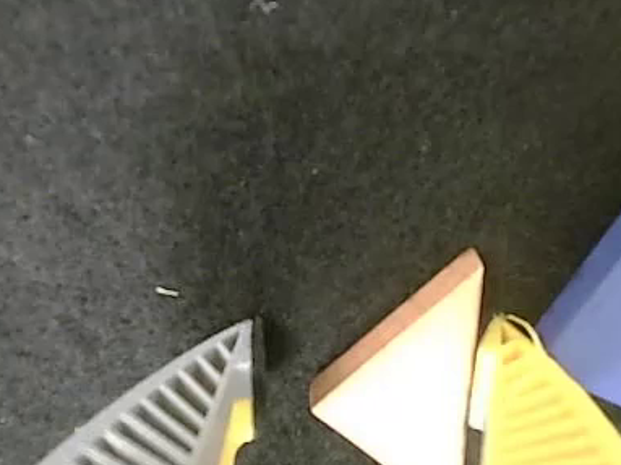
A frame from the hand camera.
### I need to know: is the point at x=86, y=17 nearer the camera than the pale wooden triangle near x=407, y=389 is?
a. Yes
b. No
a

